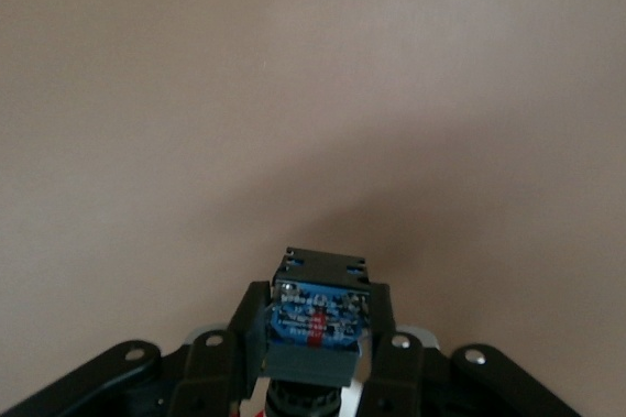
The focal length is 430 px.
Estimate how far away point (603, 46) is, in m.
0.35
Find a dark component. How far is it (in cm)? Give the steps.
Location: (288, 399)
Edge pixels: (266, 398), (340, 398)
Size in pixels = 340 − 266 = 74 px
True size ≈ 2.9 cm
Distance = focal length × true size / size in pixels = 430 × 2.9 / 74 = 16.9 cm
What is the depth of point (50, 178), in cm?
43.3
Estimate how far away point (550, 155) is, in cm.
37.2
